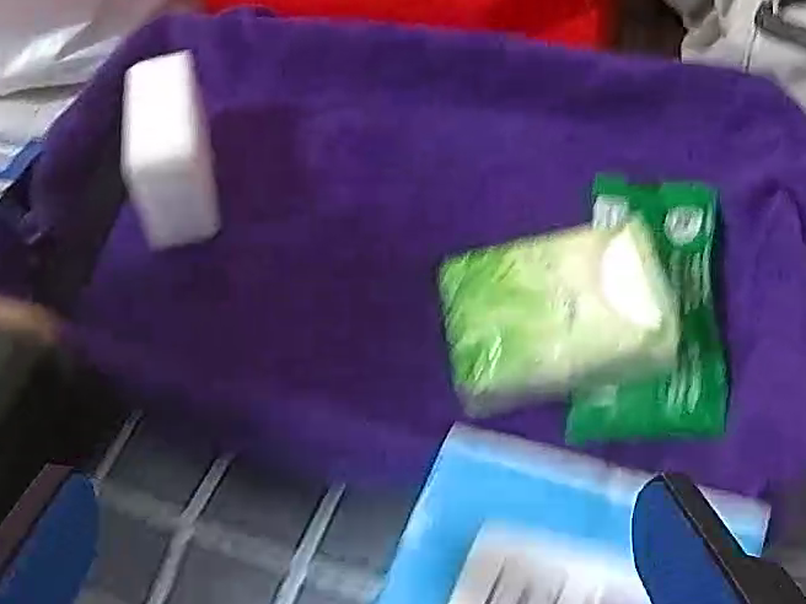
1. If this photo were cropped to just its right half, would most of the green tissue pack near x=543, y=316 survive the crop?
yes
2. Hit the green tissue pack sideways toward the farthest side edge of the frame. Which way is that, right or left?
left
